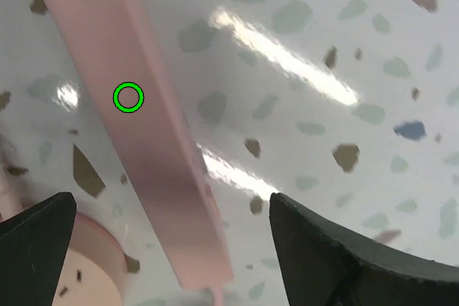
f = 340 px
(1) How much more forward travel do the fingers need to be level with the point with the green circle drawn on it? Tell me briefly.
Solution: Something like 0.6 inches.
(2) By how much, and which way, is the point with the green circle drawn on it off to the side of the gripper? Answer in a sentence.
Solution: For the point with the green circle drawn on it: 0.6 inches to the left.
